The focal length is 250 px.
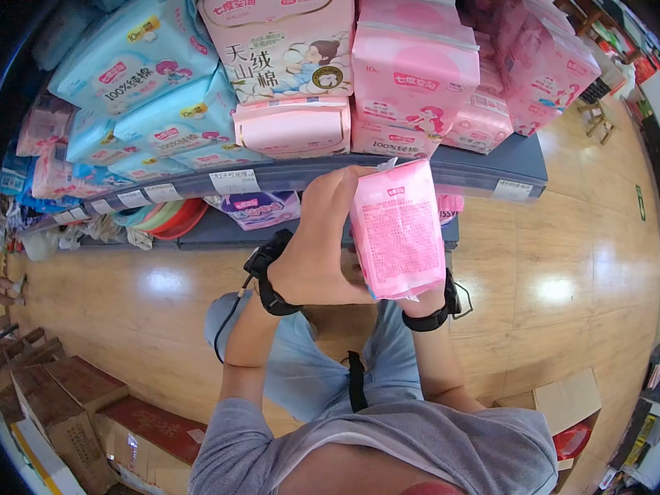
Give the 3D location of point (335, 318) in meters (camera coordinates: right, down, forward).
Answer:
(0.019, 0.233, 0.817)

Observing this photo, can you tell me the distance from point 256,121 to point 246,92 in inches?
1.10

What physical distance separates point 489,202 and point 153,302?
141.7 cm

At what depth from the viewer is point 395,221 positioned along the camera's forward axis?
7.22 inches

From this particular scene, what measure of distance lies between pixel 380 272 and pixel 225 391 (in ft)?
0.948

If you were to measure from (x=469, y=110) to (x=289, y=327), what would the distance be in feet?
1.548

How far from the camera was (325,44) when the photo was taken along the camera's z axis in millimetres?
129

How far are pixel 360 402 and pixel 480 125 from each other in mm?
490

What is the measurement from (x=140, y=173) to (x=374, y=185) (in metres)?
0.319

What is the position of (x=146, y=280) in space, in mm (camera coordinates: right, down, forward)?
(-833, 138, 916)

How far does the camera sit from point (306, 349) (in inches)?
18.90

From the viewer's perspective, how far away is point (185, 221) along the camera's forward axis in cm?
67.9

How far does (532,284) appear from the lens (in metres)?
0.743

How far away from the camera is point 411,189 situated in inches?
7.06

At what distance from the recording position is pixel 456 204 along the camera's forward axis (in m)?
0.521

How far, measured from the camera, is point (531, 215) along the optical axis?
2.549 ft

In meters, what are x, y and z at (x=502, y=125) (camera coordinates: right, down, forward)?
(0.191, -0.142, 0.212)

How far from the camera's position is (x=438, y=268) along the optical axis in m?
0.193

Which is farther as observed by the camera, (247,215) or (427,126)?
(247,215)
